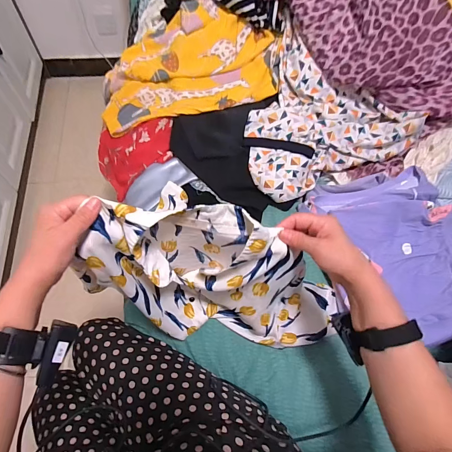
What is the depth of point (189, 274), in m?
0.398
